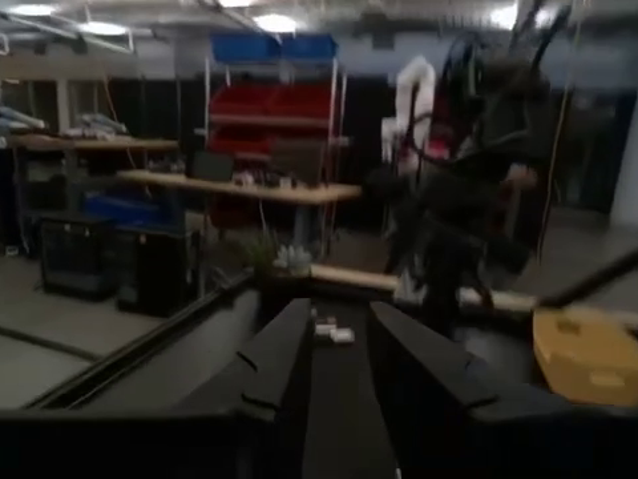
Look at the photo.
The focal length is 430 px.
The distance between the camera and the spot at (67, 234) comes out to 2.65 metres.
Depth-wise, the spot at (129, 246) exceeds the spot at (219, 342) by 1.94 metres.
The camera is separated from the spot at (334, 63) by 3.42 metres.
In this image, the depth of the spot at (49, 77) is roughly 4.34 metres.
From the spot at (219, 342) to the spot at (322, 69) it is 3.27 metres.
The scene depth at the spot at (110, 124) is 3.70 metres.
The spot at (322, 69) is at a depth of 3.49 metres.
